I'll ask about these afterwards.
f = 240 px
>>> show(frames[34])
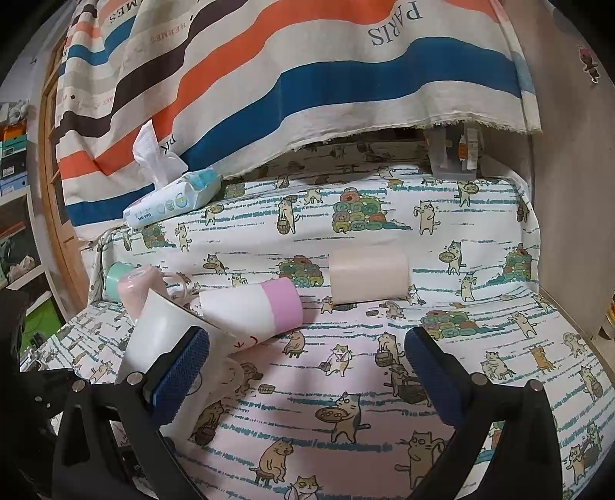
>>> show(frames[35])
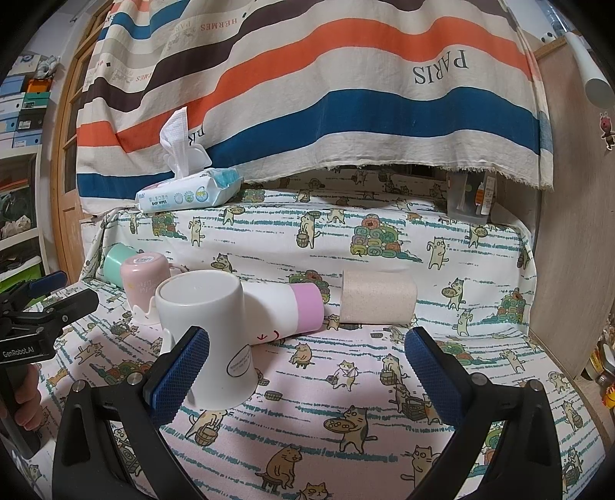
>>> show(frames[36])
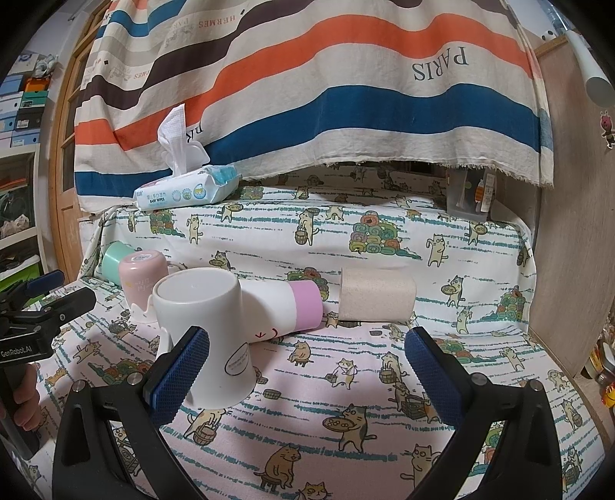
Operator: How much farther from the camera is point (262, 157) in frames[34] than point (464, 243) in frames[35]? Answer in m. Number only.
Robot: 0.068
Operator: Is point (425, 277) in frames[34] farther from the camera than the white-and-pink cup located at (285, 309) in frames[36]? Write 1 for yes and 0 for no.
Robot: 1
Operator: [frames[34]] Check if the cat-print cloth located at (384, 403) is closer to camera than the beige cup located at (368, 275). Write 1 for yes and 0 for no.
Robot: 1
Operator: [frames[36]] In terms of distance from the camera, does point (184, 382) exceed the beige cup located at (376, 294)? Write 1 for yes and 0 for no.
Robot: 0
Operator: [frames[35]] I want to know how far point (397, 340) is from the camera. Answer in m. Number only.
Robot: 0.283
